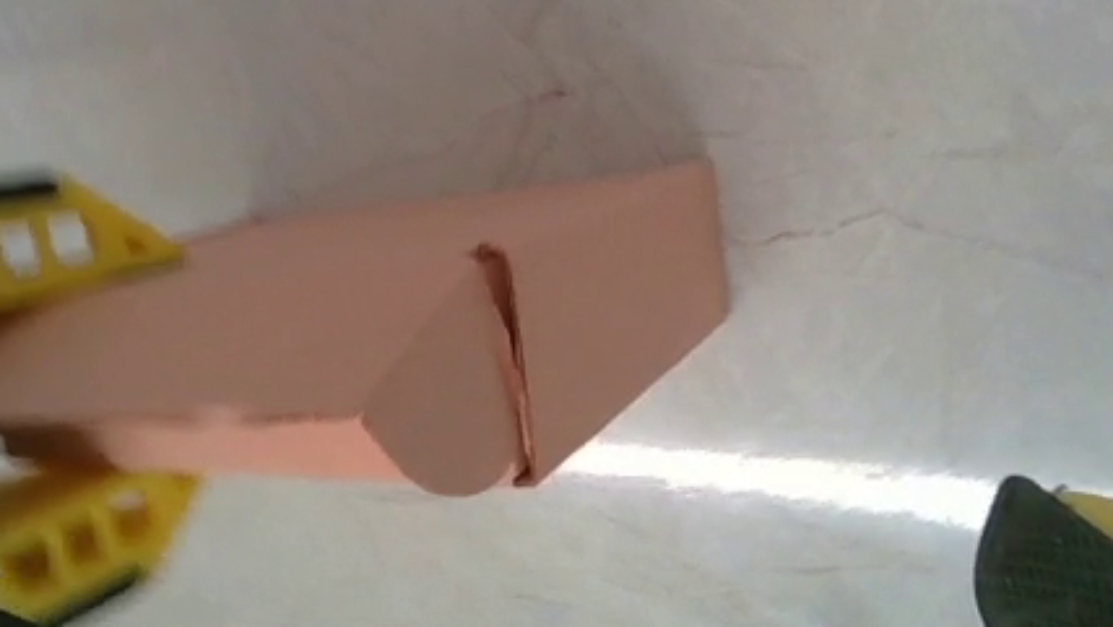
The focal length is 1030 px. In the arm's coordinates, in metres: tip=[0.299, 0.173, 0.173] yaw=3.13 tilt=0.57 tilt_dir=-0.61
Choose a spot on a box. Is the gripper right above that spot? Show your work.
Box: pixel (300, 318)
Going straight down, the gripper lands at: (815, 221)
Gap right in the picture ~ -0.064 m
Gap up in the picture ~ -0.002 m
Picture right, in the arm's axes = (cos(yaw), sin(yaw)) = (cos(3.13), sin(3.13)) = (-1.000, 0.012)
Picture up, in the arm's axes = (-sin(yaw), cos(yaw)) = (-0.012, -1.000)
Move = gap right * picture right + gap up * picture up = -0.064 * (-1.000, 0.012) + (-0.002) * (-0.012, -1.000) = (0.064, 0.001) m
Goal = tip + move = (0.299, 0.173) + (0.064, 0.001) = (0.363, 0.174) m
Length of the move = sqrt(0.064**2 + 0.001**2) = 0.064 m
Lined up (within 0.02 m)? 0.064 >= 0.02, so no
